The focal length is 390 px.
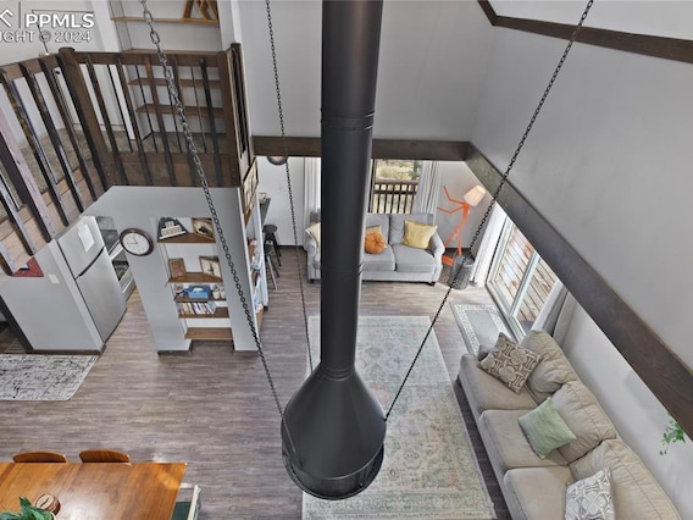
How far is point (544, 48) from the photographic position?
10.3 feet

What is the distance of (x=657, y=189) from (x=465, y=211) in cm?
460

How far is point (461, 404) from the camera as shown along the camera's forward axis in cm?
458

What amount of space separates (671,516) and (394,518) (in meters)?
2.06

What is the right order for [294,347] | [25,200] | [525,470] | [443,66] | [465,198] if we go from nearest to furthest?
[25,200]
[525,470]
[443,66]
[294,347]
[465,198]

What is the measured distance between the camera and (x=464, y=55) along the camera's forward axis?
4216 mm

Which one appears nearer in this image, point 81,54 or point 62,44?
point 81,54

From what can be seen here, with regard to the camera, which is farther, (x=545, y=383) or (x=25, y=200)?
(x=545, y=383)

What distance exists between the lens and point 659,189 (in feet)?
6.84

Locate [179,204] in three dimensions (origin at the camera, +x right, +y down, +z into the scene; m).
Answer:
(-1.64, -0.55, 3.76)

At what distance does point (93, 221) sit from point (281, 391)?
3.17 metres

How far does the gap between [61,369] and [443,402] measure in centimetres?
462

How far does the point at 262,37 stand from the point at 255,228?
2.17 meters

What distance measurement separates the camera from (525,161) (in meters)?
3.44

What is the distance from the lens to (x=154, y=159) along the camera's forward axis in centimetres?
343

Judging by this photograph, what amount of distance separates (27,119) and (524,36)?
3.88 meters

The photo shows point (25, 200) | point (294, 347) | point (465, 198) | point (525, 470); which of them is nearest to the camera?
point (25, 200)

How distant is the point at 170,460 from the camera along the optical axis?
149 inches

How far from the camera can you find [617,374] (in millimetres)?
3758

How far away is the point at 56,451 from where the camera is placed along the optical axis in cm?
381

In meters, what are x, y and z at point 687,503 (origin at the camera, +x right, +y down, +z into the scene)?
(2.53, 1.81, 2.99)

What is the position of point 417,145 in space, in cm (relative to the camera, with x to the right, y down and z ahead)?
(84, -135, 464)

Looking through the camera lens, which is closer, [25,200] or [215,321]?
[25,200]
